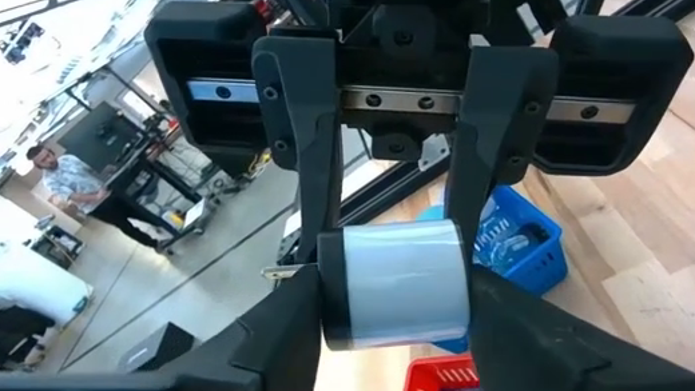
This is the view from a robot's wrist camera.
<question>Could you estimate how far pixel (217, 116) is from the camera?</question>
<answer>~19.2 centimetres</answer>
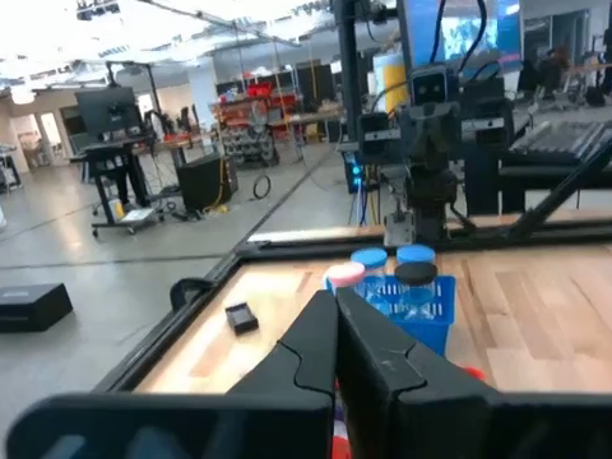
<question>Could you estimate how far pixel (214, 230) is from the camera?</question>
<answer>~401.2 centimetres</answer>
